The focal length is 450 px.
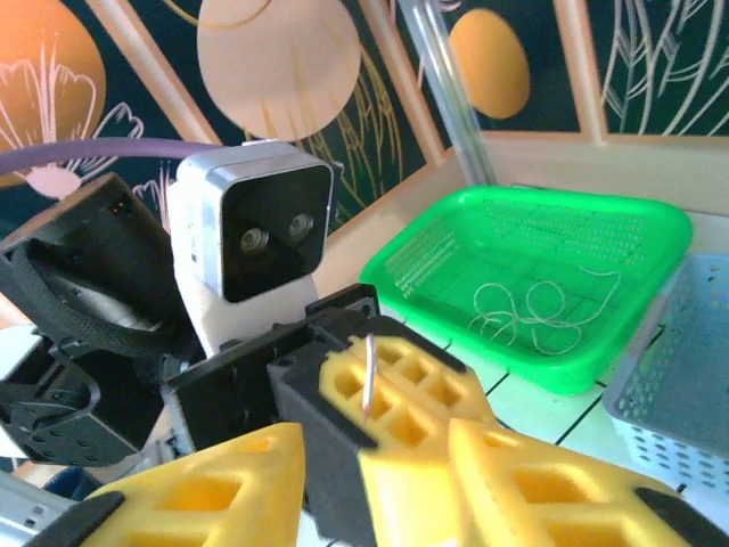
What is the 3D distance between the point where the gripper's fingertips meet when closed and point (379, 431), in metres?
0.027

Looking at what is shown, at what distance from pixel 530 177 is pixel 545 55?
0.757ft

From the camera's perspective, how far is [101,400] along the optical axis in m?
0.217

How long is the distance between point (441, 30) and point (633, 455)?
687 millimetres

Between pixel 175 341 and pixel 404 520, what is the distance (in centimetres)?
13.7

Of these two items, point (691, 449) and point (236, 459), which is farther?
point (691, 449)

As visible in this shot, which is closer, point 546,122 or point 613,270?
point 613,270

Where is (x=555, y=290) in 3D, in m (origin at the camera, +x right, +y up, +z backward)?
(0.256, -0.016, -0.600)

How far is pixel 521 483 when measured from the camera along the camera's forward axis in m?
0.069

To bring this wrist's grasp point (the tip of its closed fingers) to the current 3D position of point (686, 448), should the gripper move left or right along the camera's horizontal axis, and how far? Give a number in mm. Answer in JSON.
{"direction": "right", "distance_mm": 234}

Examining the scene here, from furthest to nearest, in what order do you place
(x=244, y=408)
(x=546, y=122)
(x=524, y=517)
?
(x=546, y=122) > (x=244, y=408) > (x=524, y=517)

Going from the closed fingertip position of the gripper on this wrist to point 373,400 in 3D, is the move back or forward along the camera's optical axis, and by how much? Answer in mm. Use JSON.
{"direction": "forward", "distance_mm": 37}

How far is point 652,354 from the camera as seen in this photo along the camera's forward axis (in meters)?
0.411

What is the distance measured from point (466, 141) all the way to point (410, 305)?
0.440 meters

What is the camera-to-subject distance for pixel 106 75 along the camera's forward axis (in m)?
0.579

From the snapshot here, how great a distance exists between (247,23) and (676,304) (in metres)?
0.647

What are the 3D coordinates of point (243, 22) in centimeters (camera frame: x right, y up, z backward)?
(-17.3, 36.6, -63.8)

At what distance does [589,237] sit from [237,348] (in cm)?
55.5

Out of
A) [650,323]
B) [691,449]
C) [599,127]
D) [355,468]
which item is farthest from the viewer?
[599,127]

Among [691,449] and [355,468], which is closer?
[355,468]

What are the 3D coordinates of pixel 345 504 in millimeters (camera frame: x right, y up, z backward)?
(-5, -64, -126)

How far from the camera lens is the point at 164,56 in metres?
0.603

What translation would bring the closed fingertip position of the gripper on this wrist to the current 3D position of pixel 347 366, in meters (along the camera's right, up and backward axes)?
(-0.007, 0.007, -0.046)

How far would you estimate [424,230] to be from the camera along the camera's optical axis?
0.718 meters

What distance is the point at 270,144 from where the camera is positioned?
0.474ft

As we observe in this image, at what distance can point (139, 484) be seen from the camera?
0.067m

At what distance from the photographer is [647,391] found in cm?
40.7
